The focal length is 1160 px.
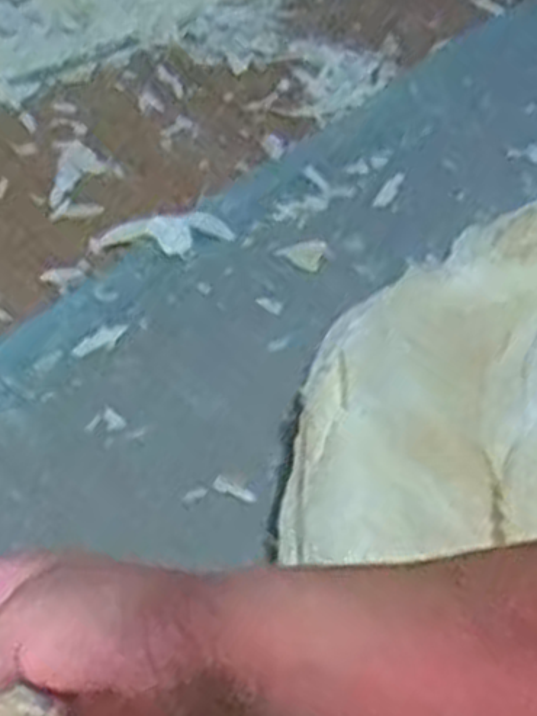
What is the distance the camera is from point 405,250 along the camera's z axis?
72.1cm

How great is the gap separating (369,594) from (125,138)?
18.58 inches

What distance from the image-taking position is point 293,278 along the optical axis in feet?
2.27

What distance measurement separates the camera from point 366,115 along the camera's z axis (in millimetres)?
810

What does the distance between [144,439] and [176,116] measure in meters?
0.29

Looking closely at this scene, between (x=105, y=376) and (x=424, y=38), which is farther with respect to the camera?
(x=424, y=38)

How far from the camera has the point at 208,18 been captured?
35.25 inches

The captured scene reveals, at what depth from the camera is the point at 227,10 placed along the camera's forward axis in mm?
905

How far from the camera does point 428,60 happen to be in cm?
86.9

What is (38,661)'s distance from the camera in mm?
427

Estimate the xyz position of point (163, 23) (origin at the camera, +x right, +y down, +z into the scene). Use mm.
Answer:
(-83, -260, 885)

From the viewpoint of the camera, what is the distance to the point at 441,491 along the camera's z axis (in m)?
0.55

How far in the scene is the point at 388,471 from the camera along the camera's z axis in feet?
1.79

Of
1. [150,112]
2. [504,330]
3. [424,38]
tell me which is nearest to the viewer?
[504,330]

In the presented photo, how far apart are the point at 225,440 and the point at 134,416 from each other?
0.05m

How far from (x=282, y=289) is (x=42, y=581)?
0.30 meters

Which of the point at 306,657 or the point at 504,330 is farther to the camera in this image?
the point at 504,330

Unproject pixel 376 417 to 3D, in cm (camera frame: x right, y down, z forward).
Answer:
(5.2, 2.8, 56.0)

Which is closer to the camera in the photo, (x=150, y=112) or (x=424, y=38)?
(x=150, y=112)

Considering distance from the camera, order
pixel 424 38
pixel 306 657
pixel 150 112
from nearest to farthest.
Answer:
pixel 306 657 → pixel 150 112 → pixel 424 38

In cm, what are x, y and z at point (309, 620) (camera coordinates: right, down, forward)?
(1.4, 8.5, 39.6)

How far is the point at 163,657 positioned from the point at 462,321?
27.8 cm

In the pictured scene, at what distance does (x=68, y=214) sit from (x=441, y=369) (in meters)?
0.27
